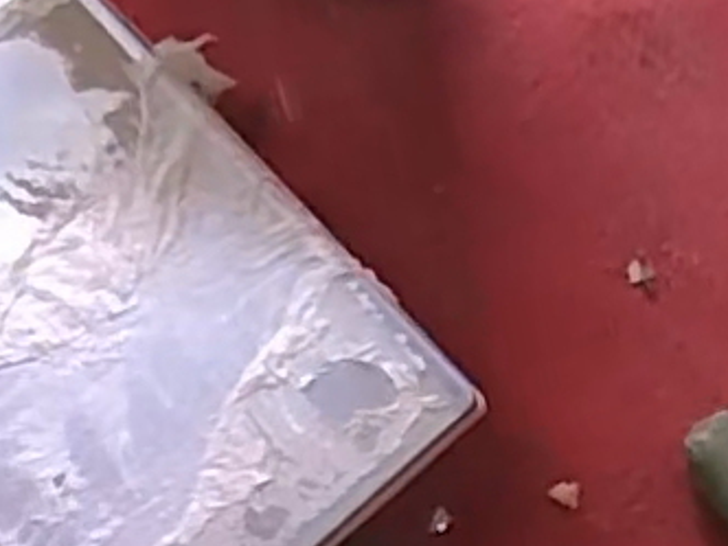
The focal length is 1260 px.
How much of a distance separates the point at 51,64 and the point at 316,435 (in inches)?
9.88

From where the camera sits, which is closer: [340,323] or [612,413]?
[340,323]

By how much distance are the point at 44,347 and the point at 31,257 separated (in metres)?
0.049

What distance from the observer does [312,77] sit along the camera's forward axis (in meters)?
0.800

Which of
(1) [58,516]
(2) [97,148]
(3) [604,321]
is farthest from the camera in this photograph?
(3) [604,321]

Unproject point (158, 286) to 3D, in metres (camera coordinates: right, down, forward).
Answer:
(-0.105, 0.007, 0.646)

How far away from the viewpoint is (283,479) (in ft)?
2.015

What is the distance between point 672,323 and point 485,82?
193 millimetres

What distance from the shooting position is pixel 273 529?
0.605 meters

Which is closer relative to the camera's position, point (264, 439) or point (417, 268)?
point (264, 439)

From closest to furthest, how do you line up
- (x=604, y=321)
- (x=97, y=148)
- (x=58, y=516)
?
(x=58, y=516) → (x=97, y=148) → (x=604, y=321)

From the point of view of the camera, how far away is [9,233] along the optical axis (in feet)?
2.144

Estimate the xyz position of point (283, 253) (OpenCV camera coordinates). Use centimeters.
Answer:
(-4.2, -1.0, 65.6)

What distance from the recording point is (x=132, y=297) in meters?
0.644

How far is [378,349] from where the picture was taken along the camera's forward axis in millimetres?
641

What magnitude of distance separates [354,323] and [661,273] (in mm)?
231

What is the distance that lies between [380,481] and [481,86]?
0.299m

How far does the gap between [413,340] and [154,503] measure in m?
0.154

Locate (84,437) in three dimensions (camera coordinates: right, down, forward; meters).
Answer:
(-0.139, 0.082, 0.616)

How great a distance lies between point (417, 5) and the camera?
83.6 centimetres

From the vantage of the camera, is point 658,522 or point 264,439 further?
point 658,522

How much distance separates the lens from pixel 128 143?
26.45 inches

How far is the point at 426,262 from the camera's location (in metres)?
0.761
